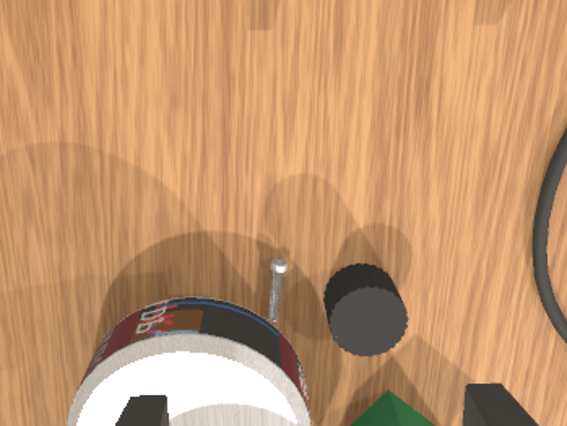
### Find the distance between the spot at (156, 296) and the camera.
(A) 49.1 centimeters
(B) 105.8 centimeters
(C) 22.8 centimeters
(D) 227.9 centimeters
C

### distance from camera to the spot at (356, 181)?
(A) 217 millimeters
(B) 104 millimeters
A

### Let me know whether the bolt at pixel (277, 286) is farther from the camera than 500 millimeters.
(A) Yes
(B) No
B

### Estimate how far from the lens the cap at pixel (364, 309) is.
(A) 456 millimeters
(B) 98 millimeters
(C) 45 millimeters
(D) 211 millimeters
D

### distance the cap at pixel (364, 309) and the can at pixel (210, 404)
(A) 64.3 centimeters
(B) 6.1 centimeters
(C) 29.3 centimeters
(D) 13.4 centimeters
B

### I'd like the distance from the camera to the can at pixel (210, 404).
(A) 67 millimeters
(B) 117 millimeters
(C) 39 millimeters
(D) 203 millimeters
D

